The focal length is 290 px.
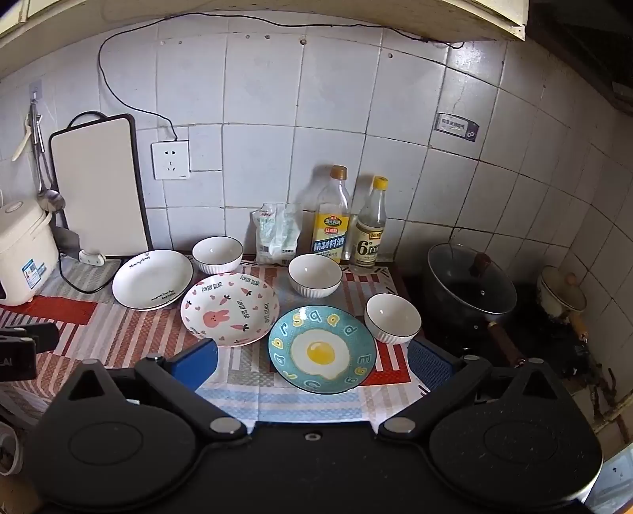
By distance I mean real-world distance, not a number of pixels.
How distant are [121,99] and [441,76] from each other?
2.259 feet

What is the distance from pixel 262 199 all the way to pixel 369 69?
0.38m

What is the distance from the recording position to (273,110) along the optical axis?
20.71 inches

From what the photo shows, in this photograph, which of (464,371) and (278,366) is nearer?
(464,371)

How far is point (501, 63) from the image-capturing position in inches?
17.27

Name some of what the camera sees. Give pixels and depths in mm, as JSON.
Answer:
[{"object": "lidded black pot", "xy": [471, 283], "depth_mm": 615}, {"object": "pink bunny plate", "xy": [230, 308], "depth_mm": 594}, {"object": "white plate", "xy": [152, 279], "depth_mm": 631}, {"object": "blue fried-egg plate", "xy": [323, 349], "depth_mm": 540}, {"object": "bag", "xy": [277, 233], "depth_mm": 684}]

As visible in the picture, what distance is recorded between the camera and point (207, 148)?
565mm

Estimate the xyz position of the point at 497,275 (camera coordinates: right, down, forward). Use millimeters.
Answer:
(460, 4, 627)

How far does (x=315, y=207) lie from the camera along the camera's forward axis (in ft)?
2.24

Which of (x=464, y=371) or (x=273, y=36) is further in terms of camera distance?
(x=273, y=36)

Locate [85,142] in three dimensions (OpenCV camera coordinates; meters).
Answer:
(-0.525, -0.306, 0.481)

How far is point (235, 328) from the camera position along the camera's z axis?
0.56 metres

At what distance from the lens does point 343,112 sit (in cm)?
53.6

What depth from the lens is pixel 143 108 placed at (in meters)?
0.48

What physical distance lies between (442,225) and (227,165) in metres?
0.56

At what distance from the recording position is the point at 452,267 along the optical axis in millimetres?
680

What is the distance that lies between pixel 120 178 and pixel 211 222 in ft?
0.84

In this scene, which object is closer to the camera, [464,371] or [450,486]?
[450,486]
